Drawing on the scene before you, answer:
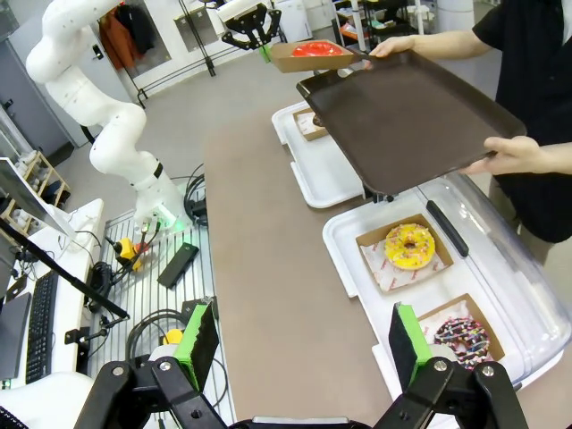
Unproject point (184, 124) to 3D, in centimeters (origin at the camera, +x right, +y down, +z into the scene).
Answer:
(-98.1, -93.3, 291.7)

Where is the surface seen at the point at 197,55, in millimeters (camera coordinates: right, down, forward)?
(-1113, -2063, 3563)

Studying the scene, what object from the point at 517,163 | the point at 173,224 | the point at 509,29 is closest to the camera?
the point at 517,163

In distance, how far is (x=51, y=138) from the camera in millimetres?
3266

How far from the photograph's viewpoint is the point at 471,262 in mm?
527

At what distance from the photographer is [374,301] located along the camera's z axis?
53.9 cm

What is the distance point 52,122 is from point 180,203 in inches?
138.37

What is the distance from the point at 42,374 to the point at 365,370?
2.954ft

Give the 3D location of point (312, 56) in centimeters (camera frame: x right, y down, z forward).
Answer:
(4.5, -29.0, 51.8)

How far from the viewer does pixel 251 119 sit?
41.81 inches

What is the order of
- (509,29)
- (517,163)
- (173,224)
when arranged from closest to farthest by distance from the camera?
(517,163), (509,29), (173,224)

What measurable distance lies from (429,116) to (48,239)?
1433mm

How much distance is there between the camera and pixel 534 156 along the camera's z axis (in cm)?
36.8

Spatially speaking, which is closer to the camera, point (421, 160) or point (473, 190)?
point (421, 160)

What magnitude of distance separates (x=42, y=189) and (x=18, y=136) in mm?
823

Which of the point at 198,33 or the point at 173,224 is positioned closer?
the point at 173,224

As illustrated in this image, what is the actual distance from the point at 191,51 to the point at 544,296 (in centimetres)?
413.1

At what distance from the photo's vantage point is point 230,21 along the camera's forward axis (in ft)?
1.52

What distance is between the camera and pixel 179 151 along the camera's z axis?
2.60 metres

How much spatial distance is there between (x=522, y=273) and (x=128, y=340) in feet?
3.07

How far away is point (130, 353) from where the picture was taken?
75.5 centimetres

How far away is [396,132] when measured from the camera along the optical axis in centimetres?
49.9

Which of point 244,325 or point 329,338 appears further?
point 244,325
